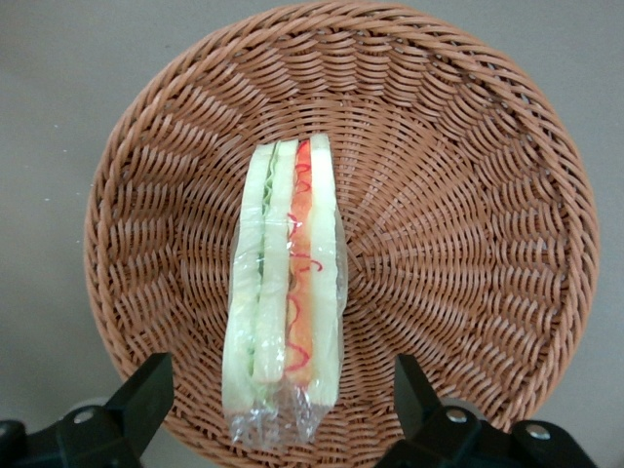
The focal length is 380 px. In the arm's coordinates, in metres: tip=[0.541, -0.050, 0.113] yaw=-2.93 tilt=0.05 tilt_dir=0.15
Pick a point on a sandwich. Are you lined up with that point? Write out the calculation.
Sandwich: pixel (284, 292)
Going straight down, the gripper lands at: (286, 360)
Offset right in the picture: about -0.002 m
Offset up in the picture: about 0.027 m
Picture right, in the arm's axes = (cos(yaw), sin(yaw)) = (cos(-2.93), sin(-2.93)) = (-0.978, -0.210)
Picture up, in the arm's axes = (-sin(yaw), cos(yaw)) = (0.210, -0.978)
Move = offset right * picture right + offset up * picture up = -0.002 * (-0.978, -0.210) + 0.027 * (0.210, -0.978) = (0.008, -0.026) m
New position = tip + move = (0.541, -0.050) + (0.008, -0.026) = (0.549, -0.076) m
Distance to move = sqrt(0.008^2 + (-0.026)^2) = 0.027 m
Lined up (within 0.02 m)? 0.027 >= 0.02, so no
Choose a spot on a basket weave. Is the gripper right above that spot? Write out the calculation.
Basket weave: pixel (459, 244)
Going straight down, the gripper lands at: (286, 360)
Offset right in the picture: about 0.104 m
Offset up in the picture: about 0.033 m
Picture right, in the arm's axes = (cos(yaw), sin(yaw)) = (cos(-2.93), sin(-2.93)) = (-0.978, -0.210)
Picture up, in the arm's axes = (-sin(yaw), cos(yaw)) = (0.210, -0.978)
Move = offset right * picture right + offset up * picture up = 0.104 * (-0.978, -0.210) + 0.033 * (0.210, -0.978) = (-0.095, -0.054) m
New position = tip + move = (0.541, -0.050) + (-0.095, -0.054) = (0.446, -0.104) m
Distance to move = sqrt((-0.095)^2 + (-0.054)^2) = 0.109 m
Lined up (within 0.02 m)? 0.109 >= 0.02, so no
